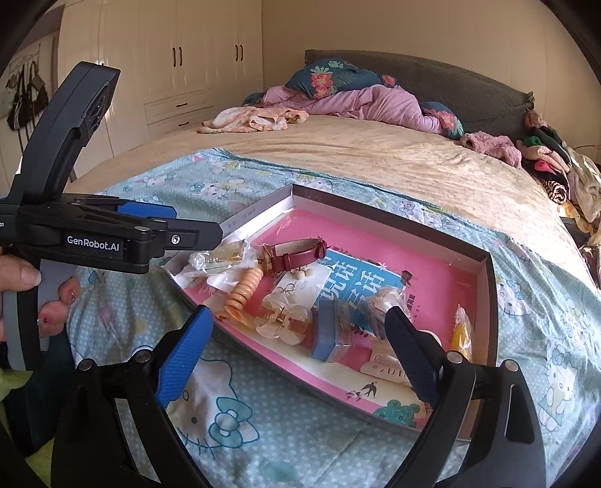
Question: In terms of depth, which comes first from the camera: pixel column 490, row 250 or pixel column 272, row 187?
Answer: pixel column 490, row 250

Question: Depth of pixel column 359, row 110 minus depth of pixel column 107, row 252 in centimetres? A rough figure will do. Don't use digits.
Answer: one hundred fifteen centimetres

Question: Need to know how much deeper pixel column 135, row 107 is than pixel column 477, row 225. [centimetres] A rough figure will do. Don't use digits.
Answer: one hundred one centimetres

Question: How far is pixel column 359, row 110 away from pixel column 490, row 250 in centimetres? A rough figure will do. Don't use digits.
Answer: one hundred twenty-eight centimetres

Question: Say how far pixel column 477, row 225 is from pixel column 374, row 148. [centimetres] A rough figure will do. Don't use digits.
Answer: forty-five centimetres

Question: What's the depth to pixel column 374, row 148 in centimetres? A rough figure will do. Don't use digits.
Answer: sixty-seven centimetres

